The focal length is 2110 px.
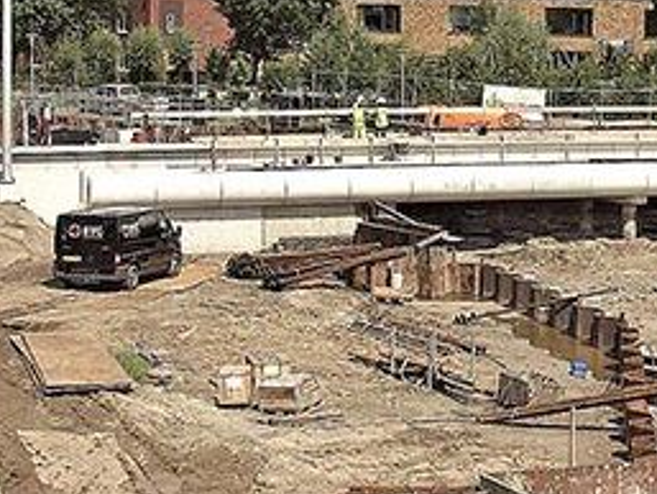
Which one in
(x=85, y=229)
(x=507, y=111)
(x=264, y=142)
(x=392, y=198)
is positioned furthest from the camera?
(x=507, y=111)

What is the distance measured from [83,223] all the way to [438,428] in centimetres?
1554

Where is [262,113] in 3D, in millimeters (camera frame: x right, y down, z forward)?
(-1985, -4016, 64460)

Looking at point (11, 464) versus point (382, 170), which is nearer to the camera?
point (11, 464)

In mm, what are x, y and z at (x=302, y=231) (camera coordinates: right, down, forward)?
(-632, -388, 53787)

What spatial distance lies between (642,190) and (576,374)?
21948 mm

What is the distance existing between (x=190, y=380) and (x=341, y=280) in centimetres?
1298

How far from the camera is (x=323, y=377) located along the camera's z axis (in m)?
34.8

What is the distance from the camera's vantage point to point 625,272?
169 ft

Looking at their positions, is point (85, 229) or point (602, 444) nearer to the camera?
point (602, 444)

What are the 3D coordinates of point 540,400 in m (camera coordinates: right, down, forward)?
(3.22, 2.34, 32.07)

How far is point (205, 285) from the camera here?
149ft

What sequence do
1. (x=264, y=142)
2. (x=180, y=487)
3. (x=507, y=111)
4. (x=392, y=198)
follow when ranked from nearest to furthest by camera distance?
(x=180, y=487) < (x=392, y=198) < (x=264, y=142) < (x=507, y=111)

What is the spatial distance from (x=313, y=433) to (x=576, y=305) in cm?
1191

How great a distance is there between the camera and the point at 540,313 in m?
41.7

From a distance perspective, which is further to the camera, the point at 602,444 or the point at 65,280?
the point at 65,280

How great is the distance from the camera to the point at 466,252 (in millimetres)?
54417

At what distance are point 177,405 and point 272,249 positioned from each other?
20762mm

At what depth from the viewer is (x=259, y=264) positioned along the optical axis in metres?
46.5

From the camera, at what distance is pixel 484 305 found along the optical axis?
44.5 m

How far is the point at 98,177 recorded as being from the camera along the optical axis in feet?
169

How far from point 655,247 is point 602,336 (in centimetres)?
1856

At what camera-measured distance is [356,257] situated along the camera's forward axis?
155 ft
